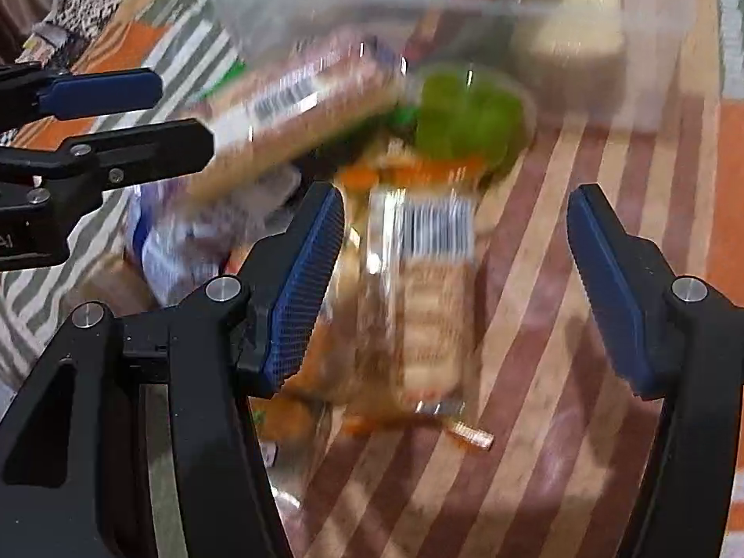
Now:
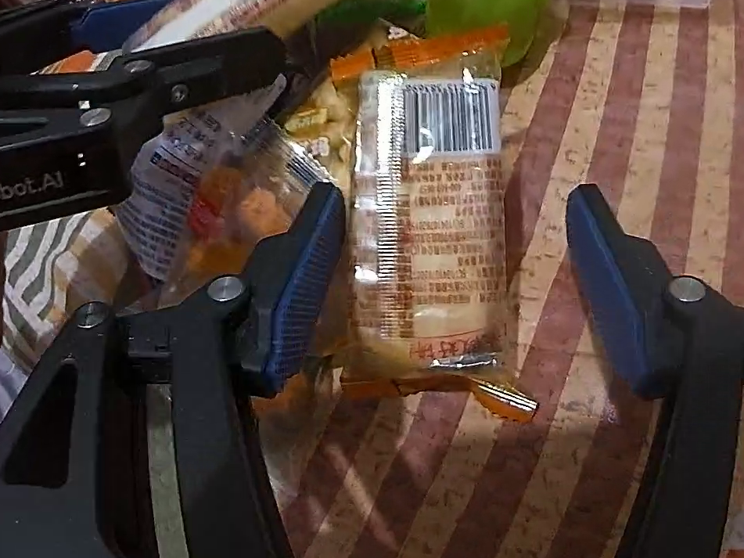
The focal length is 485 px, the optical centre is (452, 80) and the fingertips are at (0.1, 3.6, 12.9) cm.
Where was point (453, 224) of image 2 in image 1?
[436, 309]
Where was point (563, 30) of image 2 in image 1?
[530, 143]
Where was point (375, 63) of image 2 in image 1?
[380, 179]
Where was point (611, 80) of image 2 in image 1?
[566, 191]
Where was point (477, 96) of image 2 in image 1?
[459, 214]
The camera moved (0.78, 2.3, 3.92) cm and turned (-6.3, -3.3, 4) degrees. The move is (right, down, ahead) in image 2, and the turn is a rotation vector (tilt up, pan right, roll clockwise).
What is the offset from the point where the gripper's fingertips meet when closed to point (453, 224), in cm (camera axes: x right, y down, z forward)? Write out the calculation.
Same point in image 1: (436, 309)
Lens distortion: noticeable, but triangulation still works here
With the camera's turn undone = (436, 309) rotated by (6.3, 3.3, -4) degrees = (478, 246)
Disparity in x = 478 - 453 = 25 px
Pixels from centre = 478 - 452 = 26 px
Depth = (focal length * move right - pixels from centre * move ahead) / disparity = (485 * 0.78 - 26 * 3.92) / 25 = (378.3 - 101.92) / 25 = 276.38 / 25 = 11.1 cm
Right of the camera = (x - centre x) * depth / focal length = (453 - 452) * 11.1 / 485 = 0.0 cm
Down from the camera = (y - centre y) * depth / focal length = (224 - 80) * 11.1 / 485 = 3.3 cm
Offset = (right, down, depth) - fingertips = (0.0, 3.3, 11.1) - (0.1, 3.6, 12.9) = (-0.1, -0.3, -1.8) cm
Between the fingers? yes
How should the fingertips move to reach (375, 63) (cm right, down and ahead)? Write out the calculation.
Same point in image 1: (380, 179)
Lens distortion: small
With the camera's turn undone = (380, 179) rotated by (6.3, 3.3, -4) degrees = (414, 128)
Disparity in y = 128 - 63 = 65 px
Pixels from centre = 128 - 80 = 48 px
Depth = (focal length * move down - pixels from centre * move ahead) / disparity = (485 * 2.3 - 48 * 3.92) / 65 = (1115.5 - 188.16) / 65 = 927.34 / 65 = 14.3 cm
Right of the camera = (x - centre x) * depth / focal length = (375 - 452) * 14.3 / 485 = -2.3 cm
Down from the camera = (y - centre y) * depth / focal length = (63 - 80) * 14.3 / 485 = -0.5 cm
Offset = (right, down, depth) - fingertips = (-2.3, -0.5, 14.3) - (0.1, 3.6, 12.9) = (-2.4, -4.1, 1.4) cm
Between the fingers? no
